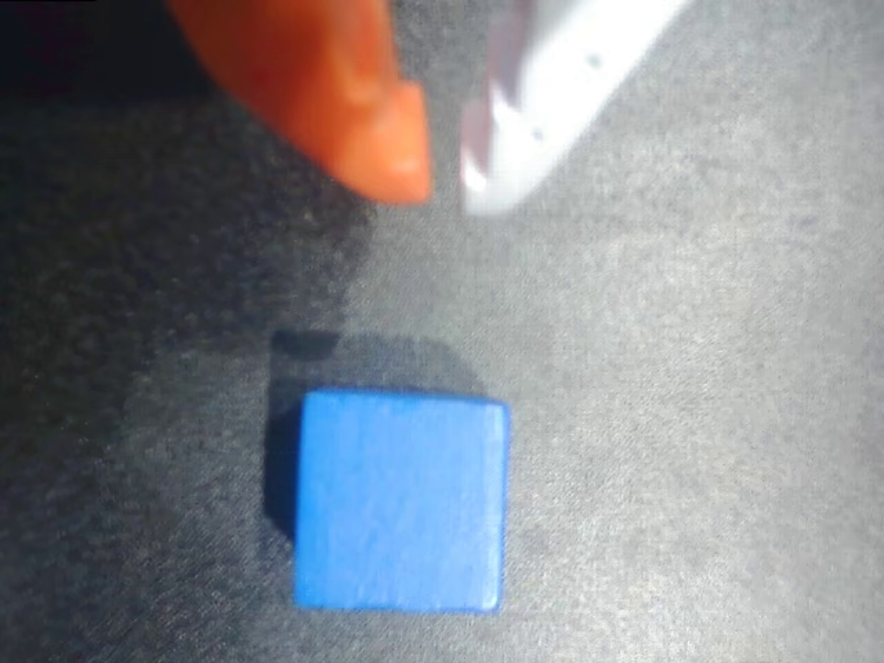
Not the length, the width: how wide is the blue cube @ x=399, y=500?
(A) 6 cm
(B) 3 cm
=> (B) 3 cm
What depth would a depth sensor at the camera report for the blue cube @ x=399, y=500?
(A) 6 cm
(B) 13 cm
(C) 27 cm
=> (B) 13 cm
